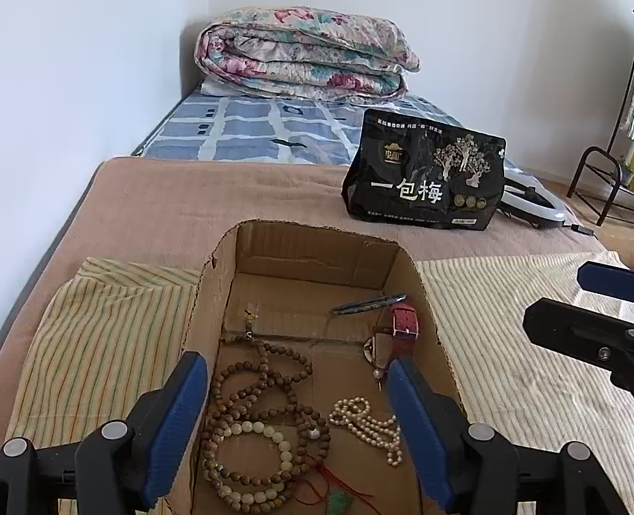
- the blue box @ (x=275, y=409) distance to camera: not in this picture
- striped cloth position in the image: (x=492, y=319)
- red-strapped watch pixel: (x=404, y=324)
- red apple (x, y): no red apple visible
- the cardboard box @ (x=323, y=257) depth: 351 mm
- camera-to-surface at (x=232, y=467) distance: 199 mm
